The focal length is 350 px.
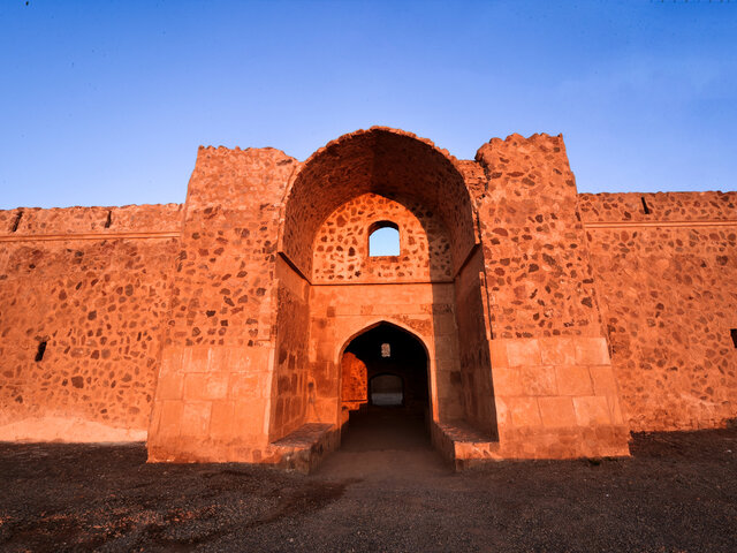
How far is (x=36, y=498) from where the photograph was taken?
13.5ft

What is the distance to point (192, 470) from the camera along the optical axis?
5129 millimetres

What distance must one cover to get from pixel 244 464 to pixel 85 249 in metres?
6.83

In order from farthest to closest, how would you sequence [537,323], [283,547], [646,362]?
[646,362] > [537,323] > [283,547]

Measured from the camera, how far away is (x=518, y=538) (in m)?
3.01

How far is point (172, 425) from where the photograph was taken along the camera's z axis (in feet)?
18.4

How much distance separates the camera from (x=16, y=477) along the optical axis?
4.94 metres

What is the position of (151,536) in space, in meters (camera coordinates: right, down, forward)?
(-1.94, 2.33, 3.16)

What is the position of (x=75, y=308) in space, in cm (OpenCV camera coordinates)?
(-667, 72, 809)

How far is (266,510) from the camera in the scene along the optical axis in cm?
383

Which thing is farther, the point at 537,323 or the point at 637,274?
the point at 637,274

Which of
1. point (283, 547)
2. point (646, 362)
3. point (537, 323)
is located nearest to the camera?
point (283, 547)

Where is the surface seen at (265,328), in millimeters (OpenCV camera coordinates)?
(-1742, 888, 5938)

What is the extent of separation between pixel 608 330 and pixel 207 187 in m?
8.91

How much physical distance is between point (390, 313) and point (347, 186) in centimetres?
315

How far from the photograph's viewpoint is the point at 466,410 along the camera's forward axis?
7.11m

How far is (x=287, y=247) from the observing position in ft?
21.7

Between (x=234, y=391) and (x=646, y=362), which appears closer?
(x=234, y=391)

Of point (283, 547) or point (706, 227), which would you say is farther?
point (706, 227)

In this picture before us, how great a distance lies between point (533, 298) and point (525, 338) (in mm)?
679

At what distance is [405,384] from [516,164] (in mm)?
11052

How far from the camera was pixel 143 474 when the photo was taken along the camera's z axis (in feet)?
16.5

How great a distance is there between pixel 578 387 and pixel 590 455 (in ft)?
3.21
